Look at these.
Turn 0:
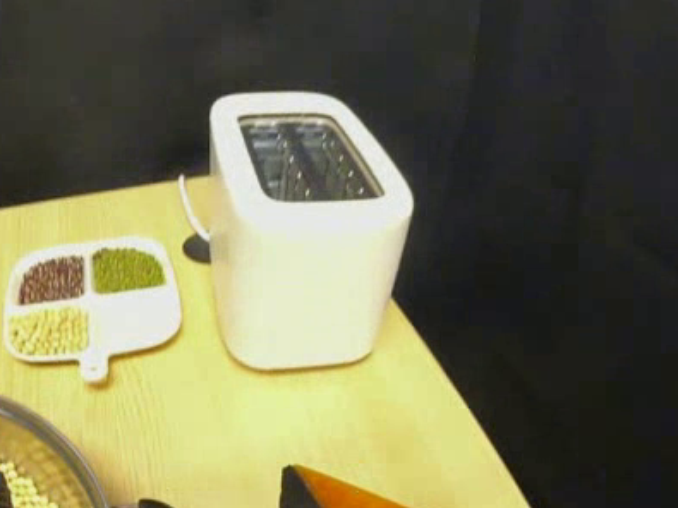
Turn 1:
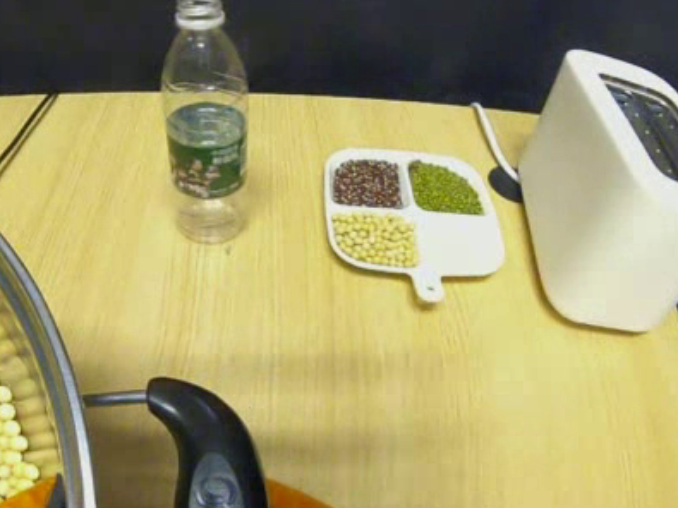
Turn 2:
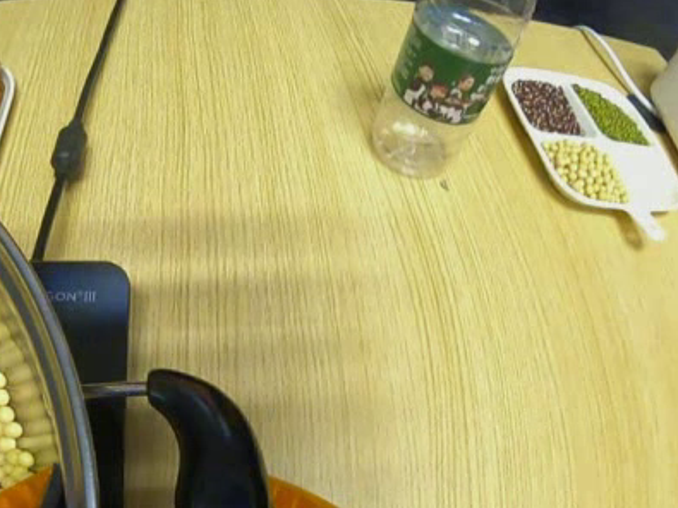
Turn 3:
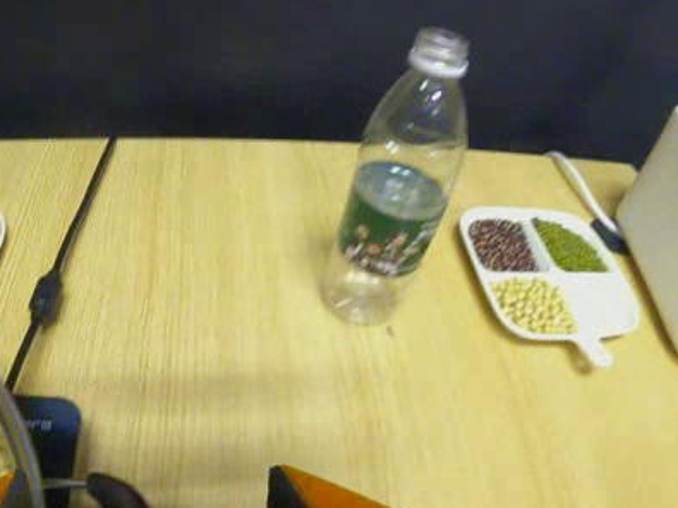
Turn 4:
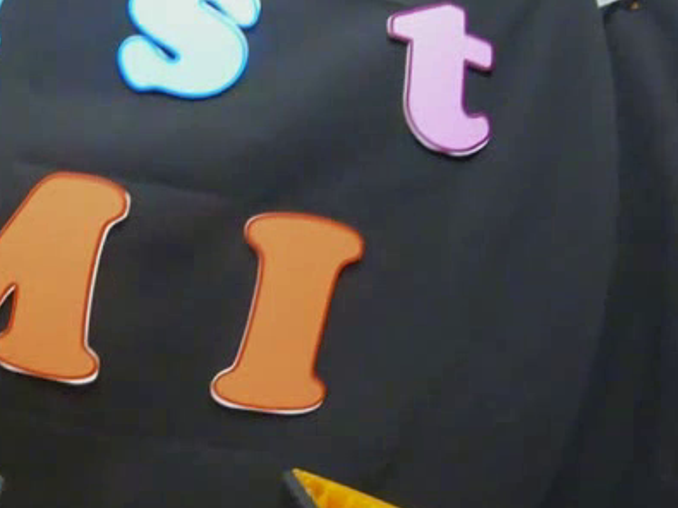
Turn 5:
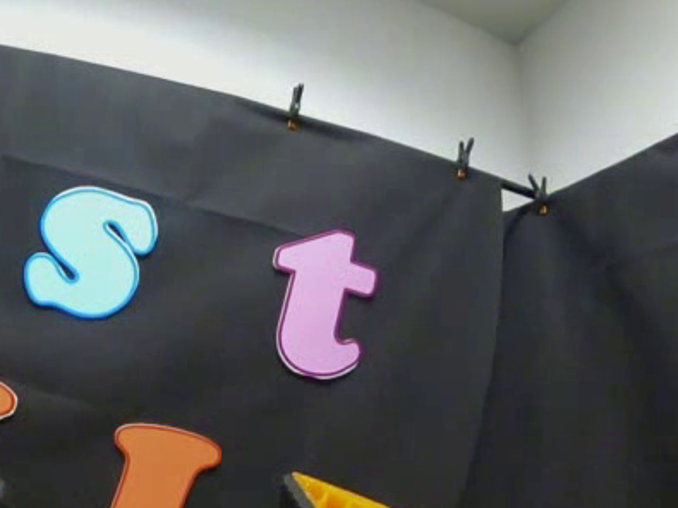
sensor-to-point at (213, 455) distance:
73 cm
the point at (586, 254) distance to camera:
98 cm
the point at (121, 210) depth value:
80 cm
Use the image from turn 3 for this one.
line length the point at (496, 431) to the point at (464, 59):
26 cm
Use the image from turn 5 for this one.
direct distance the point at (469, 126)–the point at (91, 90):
166 cm
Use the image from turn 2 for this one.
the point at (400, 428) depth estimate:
29 cm
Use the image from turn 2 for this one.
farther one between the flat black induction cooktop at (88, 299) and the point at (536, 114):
the point at (536, 114)
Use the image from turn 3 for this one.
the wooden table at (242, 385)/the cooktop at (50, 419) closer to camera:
the cooktop
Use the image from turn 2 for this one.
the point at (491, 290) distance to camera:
36 cm
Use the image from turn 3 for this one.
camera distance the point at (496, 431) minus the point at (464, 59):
8 cm
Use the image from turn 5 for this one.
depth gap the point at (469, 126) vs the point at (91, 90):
133 cm
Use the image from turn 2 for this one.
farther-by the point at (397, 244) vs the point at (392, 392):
6 cm
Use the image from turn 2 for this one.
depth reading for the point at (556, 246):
40 cm
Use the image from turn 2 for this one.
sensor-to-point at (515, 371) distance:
33 cm
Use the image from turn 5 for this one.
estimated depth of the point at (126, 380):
72 cm
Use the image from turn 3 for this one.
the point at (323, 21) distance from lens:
58 cm
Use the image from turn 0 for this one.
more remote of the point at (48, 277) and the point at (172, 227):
the point at (172, 227)
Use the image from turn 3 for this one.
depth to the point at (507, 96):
69 cm
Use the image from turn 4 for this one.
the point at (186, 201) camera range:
70 cm
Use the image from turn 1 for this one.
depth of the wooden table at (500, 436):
38 cm
